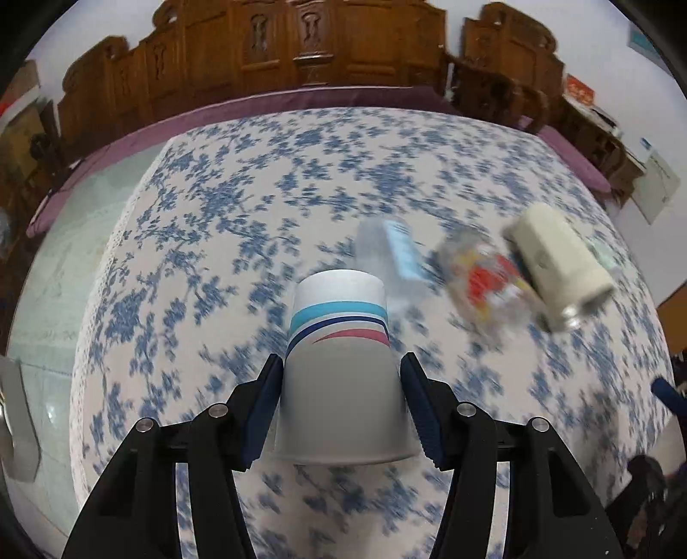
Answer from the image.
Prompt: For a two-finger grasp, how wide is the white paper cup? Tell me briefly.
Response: Somewhere near 5.0 centimeters.

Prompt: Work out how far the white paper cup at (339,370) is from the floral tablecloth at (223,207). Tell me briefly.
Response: It comes to 29.6 centimeters.

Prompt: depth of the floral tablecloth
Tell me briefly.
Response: 30.7 centimeters, roughly.

